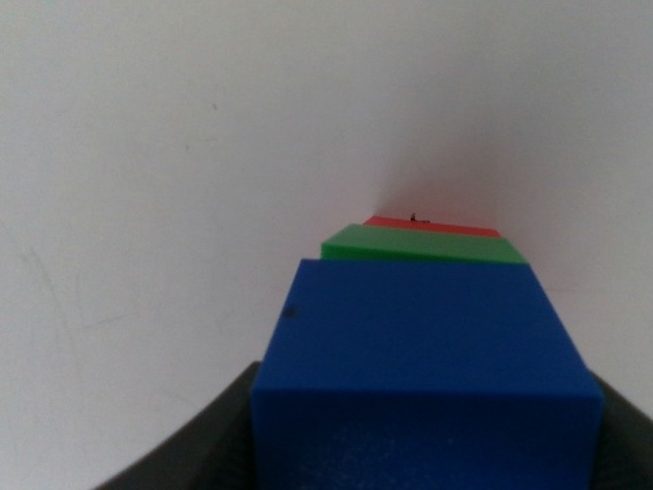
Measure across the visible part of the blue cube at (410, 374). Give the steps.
True size ≈ 5.6 cm
Opposite edges: (259, 374), (589, 374)
Size in the image = 589 − 259 = 330 px
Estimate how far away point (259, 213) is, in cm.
25.0
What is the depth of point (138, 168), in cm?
24.9
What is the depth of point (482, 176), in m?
0.241
